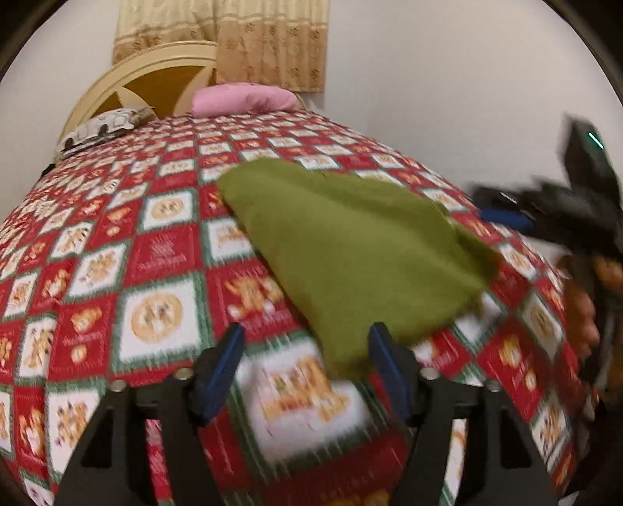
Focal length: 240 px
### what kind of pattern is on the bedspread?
patchwork squares with cartoon bears

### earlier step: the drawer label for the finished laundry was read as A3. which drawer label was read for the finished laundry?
the drawer label was A3.

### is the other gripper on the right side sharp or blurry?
pretty blurry

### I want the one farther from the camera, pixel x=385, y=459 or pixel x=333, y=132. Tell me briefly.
Pixel x=333, y=132, by depth.

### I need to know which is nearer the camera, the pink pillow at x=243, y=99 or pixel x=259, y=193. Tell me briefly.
Pixel x=259, y=193.

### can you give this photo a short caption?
two grippers by a green cloth on a bed

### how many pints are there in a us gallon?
there are 8 pints in a us gallon.

